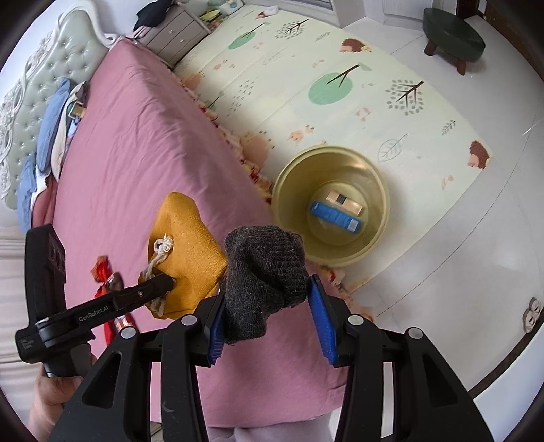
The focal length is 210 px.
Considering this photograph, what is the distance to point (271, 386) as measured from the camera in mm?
228

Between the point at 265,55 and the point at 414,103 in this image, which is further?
the point at 265,55

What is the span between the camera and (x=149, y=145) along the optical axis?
1.190ft

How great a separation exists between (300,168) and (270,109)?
1.524 ft

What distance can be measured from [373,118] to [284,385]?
85.1cm

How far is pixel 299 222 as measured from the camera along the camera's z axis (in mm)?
684

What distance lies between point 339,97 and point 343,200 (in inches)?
17.47

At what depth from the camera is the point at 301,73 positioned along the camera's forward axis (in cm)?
76.2

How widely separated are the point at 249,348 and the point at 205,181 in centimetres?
27.1

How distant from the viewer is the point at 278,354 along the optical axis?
23.4 cm

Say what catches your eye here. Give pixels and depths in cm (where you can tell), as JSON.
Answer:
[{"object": "dark grey knitted sock", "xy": [269, 272], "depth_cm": 10.2}, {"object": "green stool", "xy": [454, 37]}, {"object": "yellow bin", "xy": [332, 207], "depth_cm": 68.1}, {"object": "patterned mat", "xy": [340, 85], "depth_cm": 69.5}]

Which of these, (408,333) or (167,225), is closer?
(408,333)

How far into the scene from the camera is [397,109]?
611mm

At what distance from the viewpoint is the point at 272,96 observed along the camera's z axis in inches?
31.93

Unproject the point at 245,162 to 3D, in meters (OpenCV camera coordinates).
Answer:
(-0.083, -0.213, 0.651)

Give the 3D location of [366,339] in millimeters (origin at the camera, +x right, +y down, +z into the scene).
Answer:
(34, 40, 62)

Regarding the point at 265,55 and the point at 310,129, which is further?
the point at 265,55

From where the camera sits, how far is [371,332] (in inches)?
2.57
